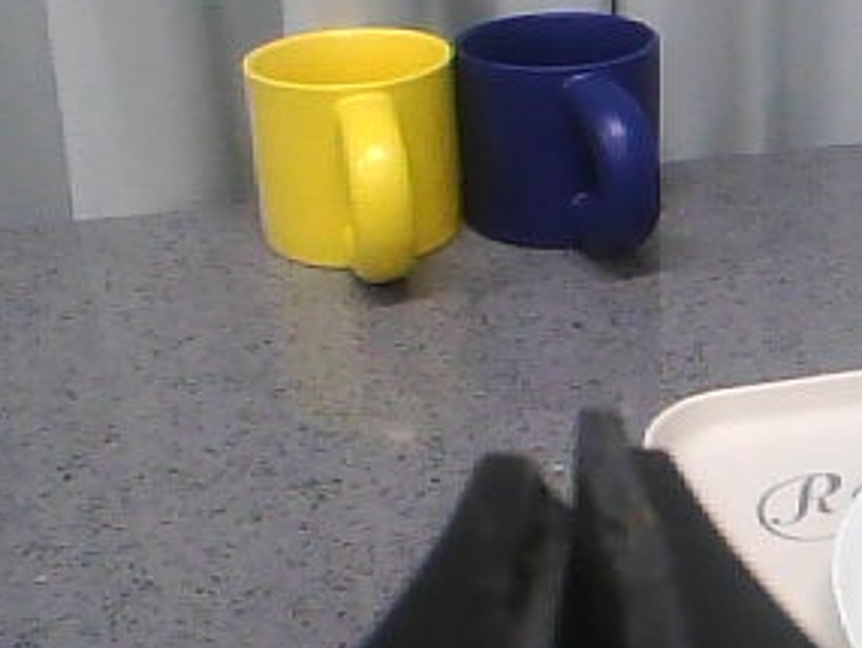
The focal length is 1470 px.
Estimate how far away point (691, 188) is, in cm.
68.9
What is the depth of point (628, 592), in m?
0.09
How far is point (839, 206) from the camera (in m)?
0.66
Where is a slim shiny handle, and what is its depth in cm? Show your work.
Location: (366, 116)
Opposite edges: (367, 94), (386, 283)
Span in pixels = sqrt((386 - 367)^2 + (283 - 94)^2) = 190 px
True span: about 7.5 cm
Depth = focal length * true span / span in pixels = 1470 * 7.5 / 190 = 58.0 cm
